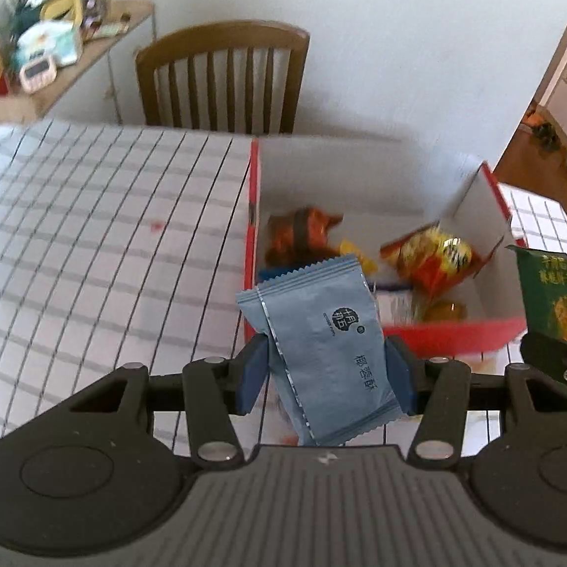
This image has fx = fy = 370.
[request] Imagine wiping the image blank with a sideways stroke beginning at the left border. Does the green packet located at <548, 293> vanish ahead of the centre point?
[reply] no
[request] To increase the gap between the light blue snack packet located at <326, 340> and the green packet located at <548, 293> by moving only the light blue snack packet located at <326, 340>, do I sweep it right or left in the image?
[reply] left
